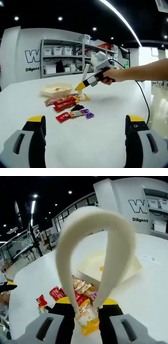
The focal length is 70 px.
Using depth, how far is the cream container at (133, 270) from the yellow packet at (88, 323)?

Approx. 7.0 inches

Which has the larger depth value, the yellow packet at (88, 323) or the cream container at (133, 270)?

The cream container

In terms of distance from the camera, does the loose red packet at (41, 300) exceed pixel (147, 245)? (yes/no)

No

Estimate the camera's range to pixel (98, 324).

Approx. 3.7 inches

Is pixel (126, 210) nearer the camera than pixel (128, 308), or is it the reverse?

Pixel (128, 308)

